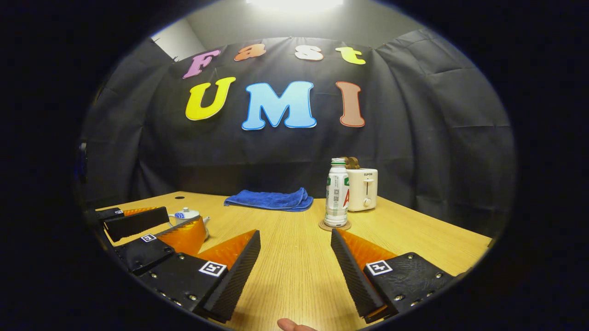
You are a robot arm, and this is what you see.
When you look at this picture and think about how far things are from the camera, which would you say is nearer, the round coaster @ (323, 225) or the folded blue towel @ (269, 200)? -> The round coaster is closer to the camera.
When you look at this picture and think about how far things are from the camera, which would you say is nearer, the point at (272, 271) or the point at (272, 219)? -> The point at (272, 271) is closer to the camera.
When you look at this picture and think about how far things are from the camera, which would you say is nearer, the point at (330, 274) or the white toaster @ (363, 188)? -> The point at (330, 274) is closer to the camera.
